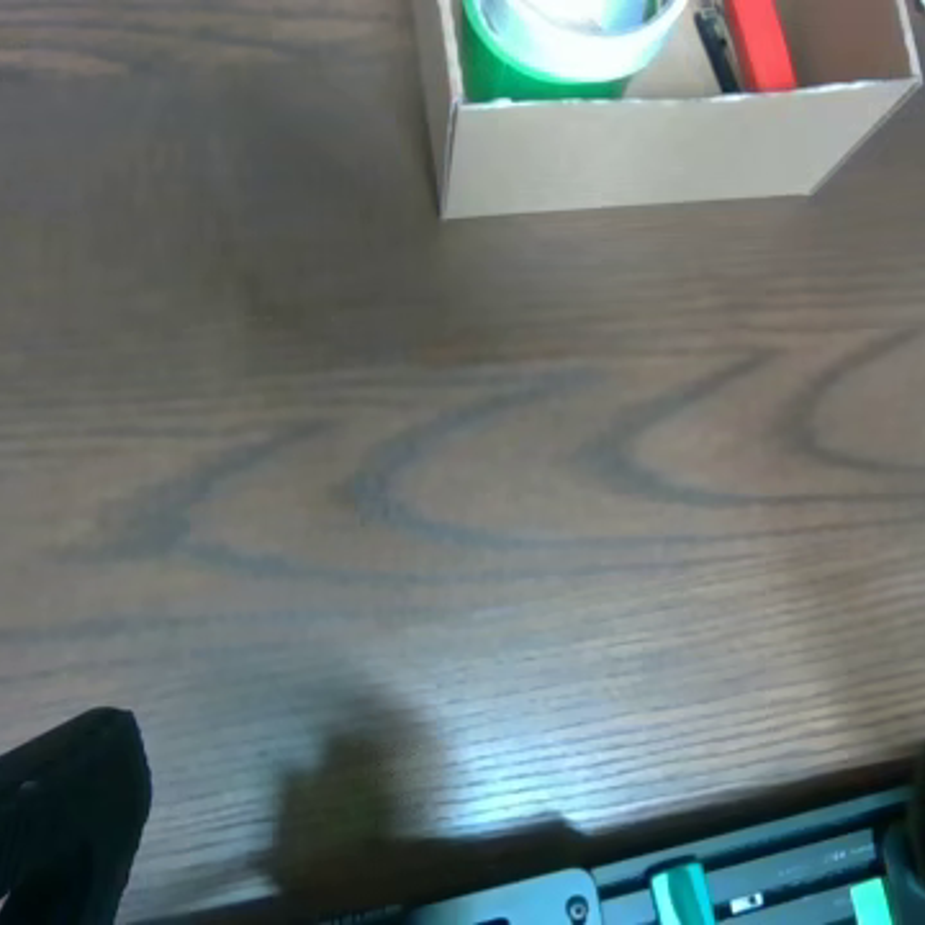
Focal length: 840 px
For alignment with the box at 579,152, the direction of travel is right.
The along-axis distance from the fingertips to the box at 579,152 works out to 295 mm.
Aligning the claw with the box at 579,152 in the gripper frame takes 22 mm to the right and 36 mm up.
